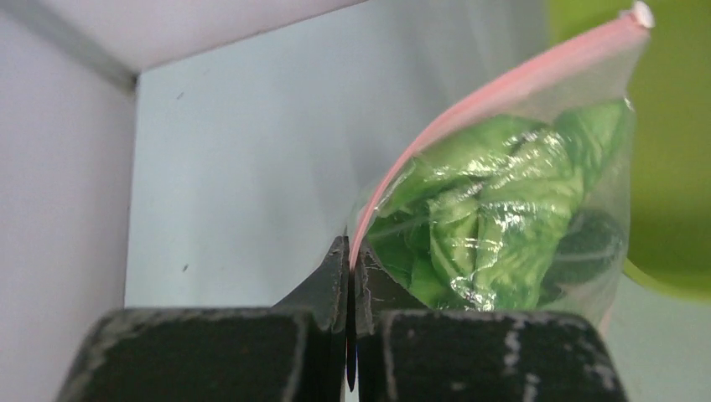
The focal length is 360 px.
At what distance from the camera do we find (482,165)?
0.161 m

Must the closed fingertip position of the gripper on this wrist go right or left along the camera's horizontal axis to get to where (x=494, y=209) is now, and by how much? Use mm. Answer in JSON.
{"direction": "right", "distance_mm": 62}

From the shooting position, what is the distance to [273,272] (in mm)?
424

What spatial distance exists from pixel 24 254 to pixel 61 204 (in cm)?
7.7

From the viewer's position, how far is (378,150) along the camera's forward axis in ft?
1.441

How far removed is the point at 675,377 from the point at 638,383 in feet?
0.096

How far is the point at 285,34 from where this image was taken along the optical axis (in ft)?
1.743

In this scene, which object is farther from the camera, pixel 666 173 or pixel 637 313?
pixel 666 173

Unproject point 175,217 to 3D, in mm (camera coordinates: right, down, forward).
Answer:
(-244, 21, 480)

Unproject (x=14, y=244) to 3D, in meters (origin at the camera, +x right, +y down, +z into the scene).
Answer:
(-0.384, 0.048, 0.400)

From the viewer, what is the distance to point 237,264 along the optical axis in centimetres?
43.9

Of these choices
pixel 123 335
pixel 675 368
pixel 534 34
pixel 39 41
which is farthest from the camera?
pixel 39 41

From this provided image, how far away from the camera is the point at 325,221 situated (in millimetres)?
428

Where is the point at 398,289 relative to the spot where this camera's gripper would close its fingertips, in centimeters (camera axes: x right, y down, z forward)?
(1.2, 0.4, -5.7)

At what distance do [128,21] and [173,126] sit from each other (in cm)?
15.7

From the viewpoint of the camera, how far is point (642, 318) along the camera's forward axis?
0.326 meters

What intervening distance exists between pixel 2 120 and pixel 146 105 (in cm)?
17.2

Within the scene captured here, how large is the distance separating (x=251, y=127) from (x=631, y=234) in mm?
457

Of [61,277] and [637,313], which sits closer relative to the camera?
[637,313]

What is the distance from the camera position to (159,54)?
22.34 inches

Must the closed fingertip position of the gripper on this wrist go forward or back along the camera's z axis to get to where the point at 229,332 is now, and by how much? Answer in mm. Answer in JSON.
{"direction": "back", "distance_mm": 116}

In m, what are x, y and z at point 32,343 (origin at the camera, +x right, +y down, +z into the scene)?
(-0.360, 0.157, 0.395)

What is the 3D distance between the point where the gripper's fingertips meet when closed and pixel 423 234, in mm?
34

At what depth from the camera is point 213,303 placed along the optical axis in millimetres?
431

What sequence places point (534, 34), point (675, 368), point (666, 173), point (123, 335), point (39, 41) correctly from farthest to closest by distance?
point (39, 41)
point (534, 34)
point (666, 173)
point (675, 368)
point (123, 335)

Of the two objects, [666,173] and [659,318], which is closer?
[659,318]

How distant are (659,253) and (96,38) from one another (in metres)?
0.754
